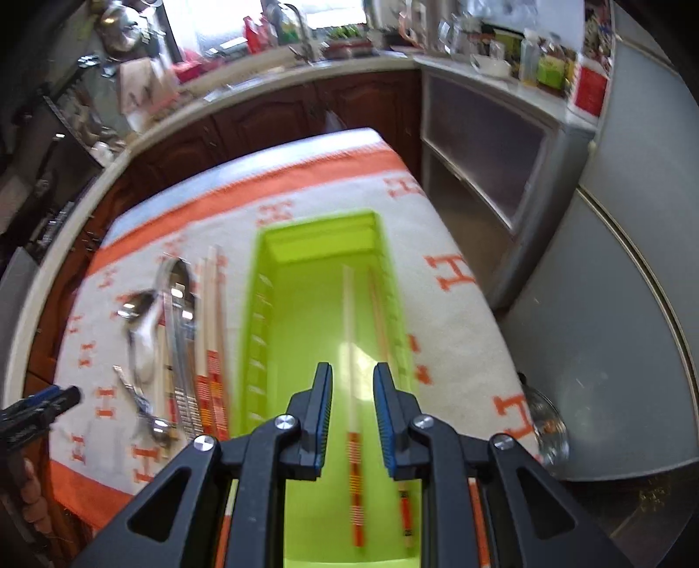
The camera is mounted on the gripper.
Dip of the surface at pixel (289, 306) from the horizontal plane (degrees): 3°
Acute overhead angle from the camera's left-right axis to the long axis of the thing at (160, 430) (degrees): 26°
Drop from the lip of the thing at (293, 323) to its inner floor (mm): 42 mm
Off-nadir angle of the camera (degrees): 37°
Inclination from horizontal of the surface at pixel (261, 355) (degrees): 83°
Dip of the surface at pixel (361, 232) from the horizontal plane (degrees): 78°
